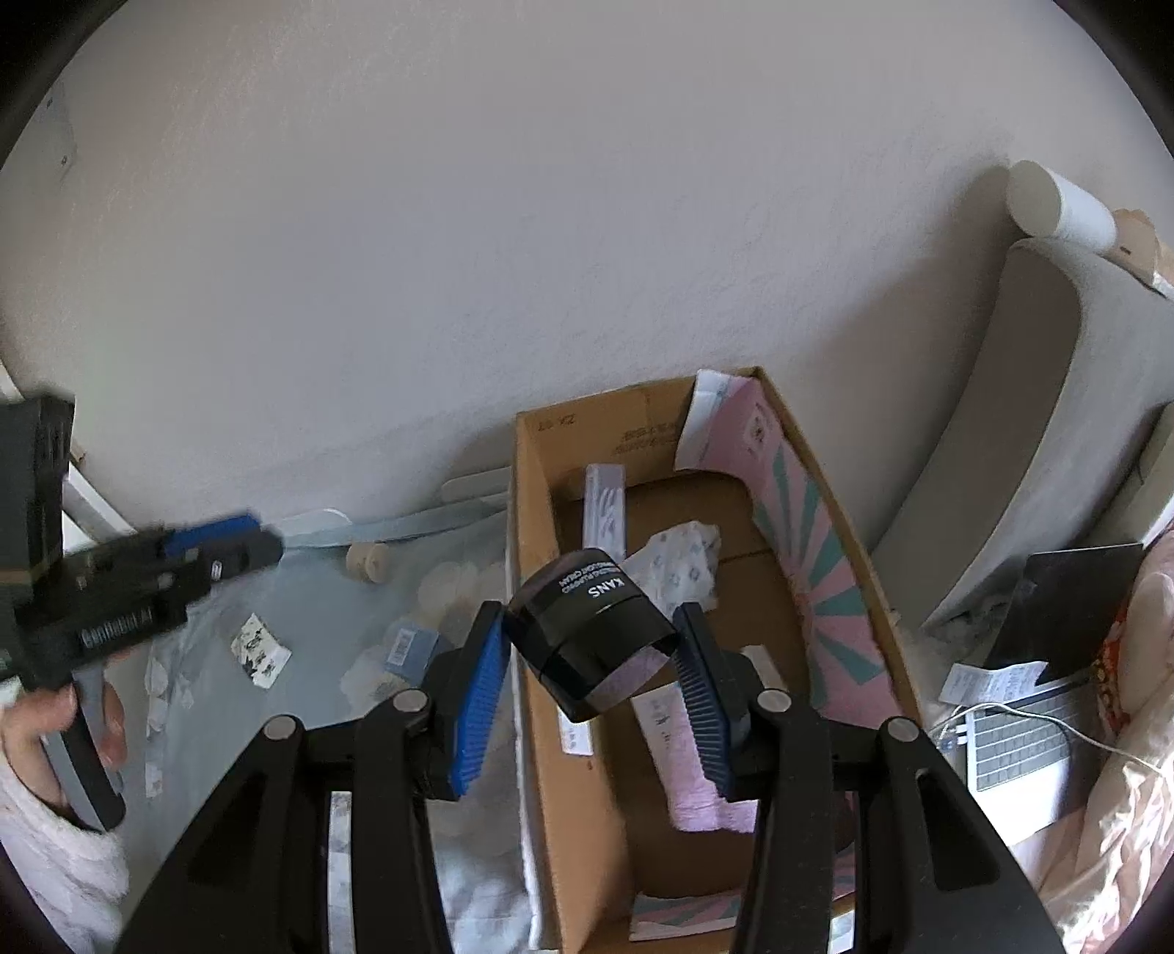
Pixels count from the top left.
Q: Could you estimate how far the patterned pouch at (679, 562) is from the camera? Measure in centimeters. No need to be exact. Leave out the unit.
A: 27
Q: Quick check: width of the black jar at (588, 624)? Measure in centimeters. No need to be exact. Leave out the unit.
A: 3
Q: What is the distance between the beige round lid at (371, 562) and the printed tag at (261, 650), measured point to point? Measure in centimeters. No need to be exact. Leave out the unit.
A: 13
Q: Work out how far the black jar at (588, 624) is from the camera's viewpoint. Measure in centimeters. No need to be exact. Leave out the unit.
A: 10
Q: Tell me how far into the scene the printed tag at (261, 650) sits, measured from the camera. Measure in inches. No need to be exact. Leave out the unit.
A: 12
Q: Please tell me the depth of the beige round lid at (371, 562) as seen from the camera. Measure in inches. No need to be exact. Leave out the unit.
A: 14
